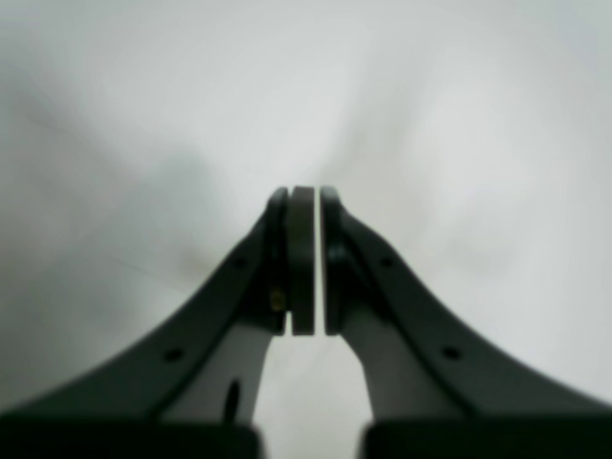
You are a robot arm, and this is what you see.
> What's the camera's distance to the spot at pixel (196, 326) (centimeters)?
6.5
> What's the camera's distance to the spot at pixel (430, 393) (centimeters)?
5.5
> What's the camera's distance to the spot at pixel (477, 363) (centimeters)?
5.5
